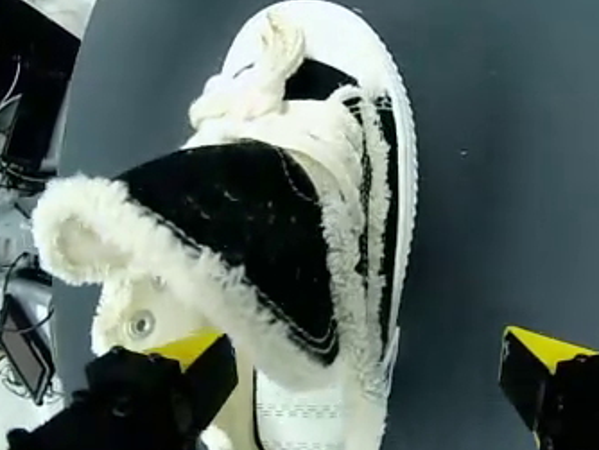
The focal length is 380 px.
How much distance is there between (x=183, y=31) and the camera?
0.744ft

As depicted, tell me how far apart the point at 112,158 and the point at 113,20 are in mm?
119

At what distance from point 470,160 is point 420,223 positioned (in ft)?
0.142

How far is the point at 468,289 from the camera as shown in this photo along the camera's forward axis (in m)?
0.178

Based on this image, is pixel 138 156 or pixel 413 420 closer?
pixel 413 420

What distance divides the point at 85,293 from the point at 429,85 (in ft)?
0.861

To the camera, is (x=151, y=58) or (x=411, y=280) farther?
(x=151, y=58)

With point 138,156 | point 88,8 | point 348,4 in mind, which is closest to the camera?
point 348,4

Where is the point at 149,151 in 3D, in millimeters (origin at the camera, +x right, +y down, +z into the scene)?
(-97, -44, 226)

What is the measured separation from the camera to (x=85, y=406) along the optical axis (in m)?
0.061

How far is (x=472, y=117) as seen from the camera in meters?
0.181

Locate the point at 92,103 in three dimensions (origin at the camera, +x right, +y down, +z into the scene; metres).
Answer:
(-0.160, -0.085, 0.243)

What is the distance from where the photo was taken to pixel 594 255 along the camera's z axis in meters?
0.161

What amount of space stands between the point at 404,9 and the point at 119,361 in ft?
0.729

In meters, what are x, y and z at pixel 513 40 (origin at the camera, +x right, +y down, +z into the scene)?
(0.124, -0.109, 0.176)

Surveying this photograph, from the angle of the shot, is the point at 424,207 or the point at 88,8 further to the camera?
the point at 88,8

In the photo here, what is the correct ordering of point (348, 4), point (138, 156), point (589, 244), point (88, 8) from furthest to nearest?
1. point (88, 8)
2. point (138, 156)
3. point (348, 4)
4. point (589, 244)

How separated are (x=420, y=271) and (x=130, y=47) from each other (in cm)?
25.0

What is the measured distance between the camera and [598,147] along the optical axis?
0.162m

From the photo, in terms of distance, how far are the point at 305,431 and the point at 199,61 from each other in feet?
0.725

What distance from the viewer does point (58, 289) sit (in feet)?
0.799

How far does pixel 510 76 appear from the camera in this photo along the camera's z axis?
17.6 centimetres

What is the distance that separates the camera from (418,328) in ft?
0.602
